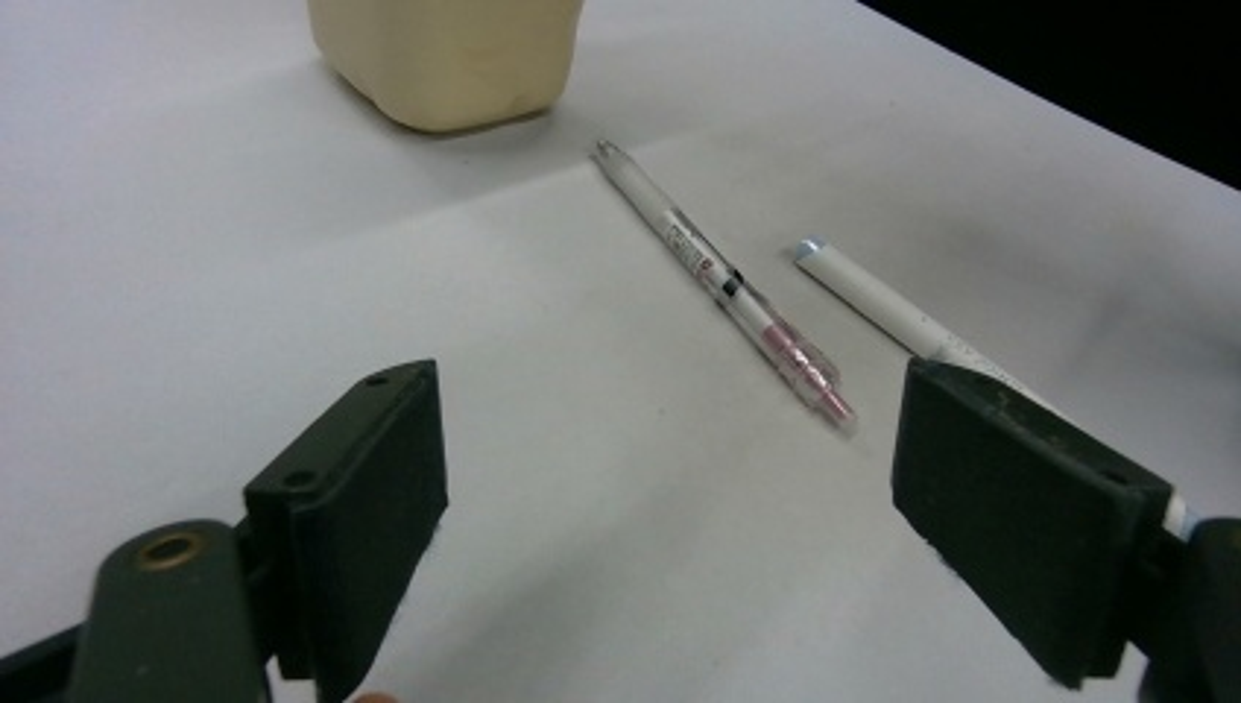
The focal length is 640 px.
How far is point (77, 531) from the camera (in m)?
0.121
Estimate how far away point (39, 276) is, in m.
0.159
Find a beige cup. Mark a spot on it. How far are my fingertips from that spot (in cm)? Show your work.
Where the fingertips would meet: pixel (674, 394), depth ≈ 11.4 cm
Beige cup: pixel (458, 62), depth ≈ 21.6 cm
Ahead = object depth - fingertip depth = 21.6 - 11.4 = 10.2 cm
Right of the fingertips ≈ -6.5 cm
Down from the fingertips ≈ -10.6 cm
Total distance = √(ahead² + right² + down²) = √(10.2² + (-6.5)² + (-10.6)²) = 16.1 cm
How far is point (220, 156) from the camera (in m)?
0.206
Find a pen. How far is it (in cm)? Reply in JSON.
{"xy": [812, 376], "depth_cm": 19.2}
